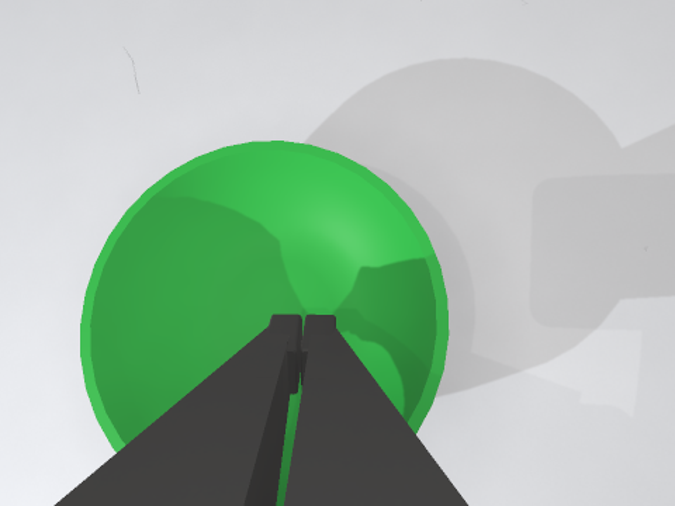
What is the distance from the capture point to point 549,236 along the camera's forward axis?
134mm

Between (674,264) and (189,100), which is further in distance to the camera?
(189,100)

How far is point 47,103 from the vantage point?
0.163m

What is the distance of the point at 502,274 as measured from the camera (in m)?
0.133

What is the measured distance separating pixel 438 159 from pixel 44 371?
15.4 cm

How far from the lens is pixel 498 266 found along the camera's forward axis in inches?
5.24

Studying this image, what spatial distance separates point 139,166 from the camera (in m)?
0.153

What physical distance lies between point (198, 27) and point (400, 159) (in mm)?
100

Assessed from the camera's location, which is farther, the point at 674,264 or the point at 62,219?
the point at 62,219

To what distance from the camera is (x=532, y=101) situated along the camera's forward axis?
0.145 m

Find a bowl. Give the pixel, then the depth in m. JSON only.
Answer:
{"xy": [252, 266], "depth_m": 0.136}

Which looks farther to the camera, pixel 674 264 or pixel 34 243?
pixel 34 243

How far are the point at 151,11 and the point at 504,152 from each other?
0.498 ft

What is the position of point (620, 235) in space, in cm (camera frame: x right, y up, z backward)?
(8.9, 0.6, -13.2)

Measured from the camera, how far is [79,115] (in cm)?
16.1

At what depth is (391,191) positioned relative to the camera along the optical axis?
0.369ft

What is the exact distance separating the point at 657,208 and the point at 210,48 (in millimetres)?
168

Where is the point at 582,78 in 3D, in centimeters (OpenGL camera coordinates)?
(8.4, 6.0, -14.5)
